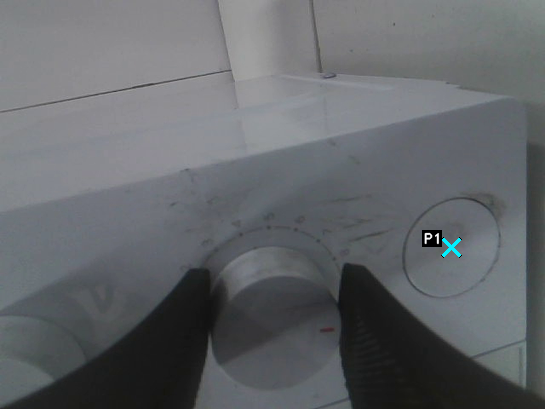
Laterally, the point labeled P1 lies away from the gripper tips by 5.9 centimeters right.
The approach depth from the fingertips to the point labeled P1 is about 2.3 centimeters.
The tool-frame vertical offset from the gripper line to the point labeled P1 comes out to 0.3 centimeters up.
